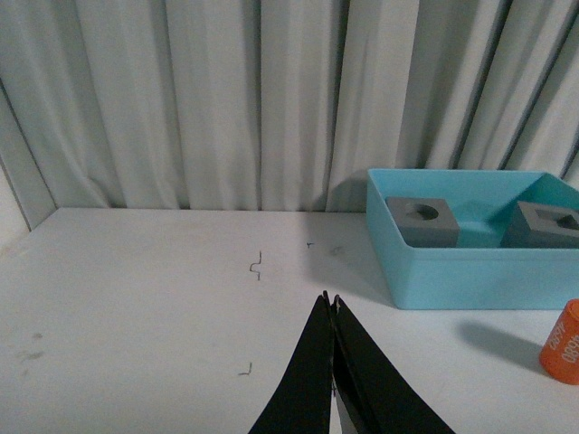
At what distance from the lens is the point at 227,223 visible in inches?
21.66

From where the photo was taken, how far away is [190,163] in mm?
599

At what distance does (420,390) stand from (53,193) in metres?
0.603

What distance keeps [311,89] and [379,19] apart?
0.129 meters

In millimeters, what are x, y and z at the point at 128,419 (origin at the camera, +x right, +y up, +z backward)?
(-148, -181, -328)

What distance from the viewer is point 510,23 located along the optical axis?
0.484m

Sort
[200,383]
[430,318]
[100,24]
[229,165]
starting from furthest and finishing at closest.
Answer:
[229,165] > [100,24] > [430,318] > [200,383]

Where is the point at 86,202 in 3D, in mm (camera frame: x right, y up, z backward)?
(-330, 32, -584)

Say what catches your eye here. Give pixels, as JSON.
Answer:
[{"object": "bench", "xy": [136, 298]}]

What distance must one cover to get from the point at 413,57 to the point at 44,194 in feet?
1.982

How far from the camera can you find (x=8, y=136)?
1.819 ft

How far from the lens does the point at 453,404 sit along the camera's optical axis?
35.0 centimetres

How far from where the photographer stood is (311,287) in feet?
1.525

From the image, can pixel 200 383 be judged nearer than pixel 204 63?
Yes

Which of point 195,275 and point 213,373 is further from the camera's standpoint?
point 195,275

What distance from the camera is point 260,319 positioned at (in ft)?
1.360

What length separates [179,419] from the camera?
1.072 feet

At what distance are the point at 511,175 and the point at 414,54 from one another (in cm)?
24.9
